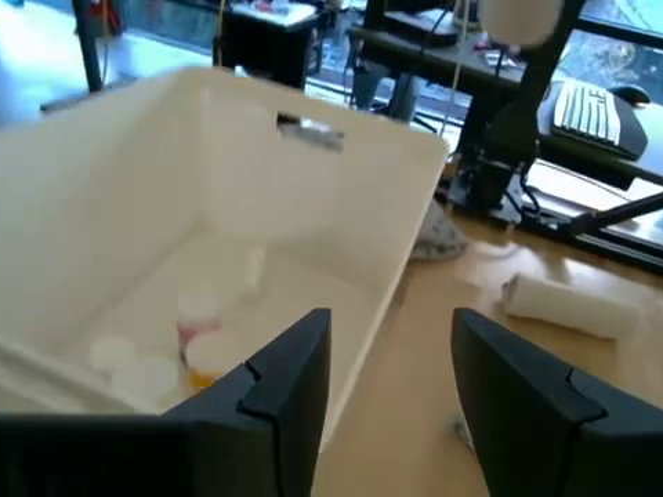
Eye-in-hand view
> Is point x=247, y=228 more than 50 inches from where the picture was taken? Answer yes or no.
no
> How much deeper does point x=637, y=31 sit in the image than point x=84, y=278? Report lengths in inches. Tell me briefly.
The gap is 98.6 inches.
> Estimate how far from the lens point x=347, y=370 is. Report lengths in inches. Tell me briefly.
About 18.4 inches.
